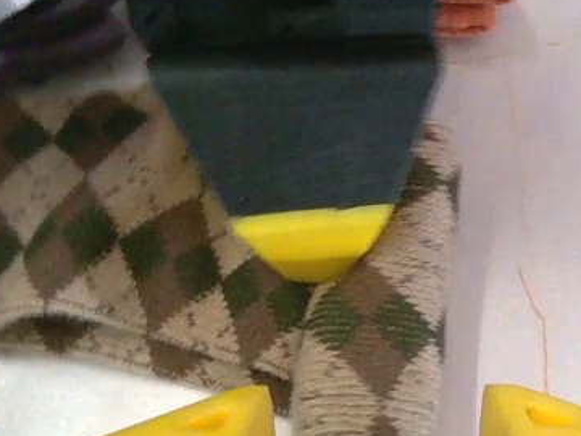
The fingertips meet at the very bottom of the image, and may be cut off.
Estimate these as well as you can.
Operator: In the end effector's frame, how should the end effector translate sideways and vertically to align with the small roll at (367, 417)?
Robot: 0.2 cm to the left, 2.7 cm down
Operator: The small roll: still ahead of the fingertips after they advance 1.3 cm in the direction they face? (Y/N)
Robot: Y
